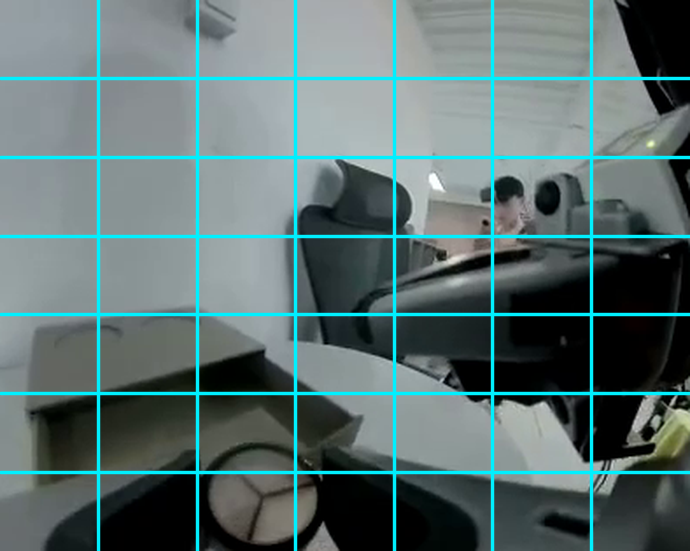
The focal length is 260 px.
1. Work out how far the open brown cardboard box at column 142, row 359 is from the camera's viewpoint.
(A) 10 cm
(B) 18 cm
(B)
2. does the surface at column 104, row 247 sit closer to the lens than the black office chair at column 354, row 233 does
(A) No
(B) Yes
(B)
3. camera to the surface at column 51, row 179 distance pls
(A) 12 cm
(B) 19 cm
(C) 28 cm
(B)
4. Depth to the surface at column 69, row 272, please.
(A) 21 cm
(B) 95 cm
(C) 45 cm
(A)
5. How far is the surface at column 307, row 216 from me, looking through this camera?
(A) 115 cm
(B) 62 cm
(B)
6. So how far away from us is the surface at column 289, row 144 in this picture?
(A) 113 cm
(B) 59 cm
(B)
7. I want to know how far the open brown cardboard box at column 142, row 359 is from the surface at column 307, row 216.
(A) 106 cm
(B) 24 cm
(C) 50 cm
(C)
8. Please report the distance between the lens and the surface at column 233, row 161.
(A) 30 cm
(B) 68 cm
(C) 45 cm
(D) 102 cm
(C)
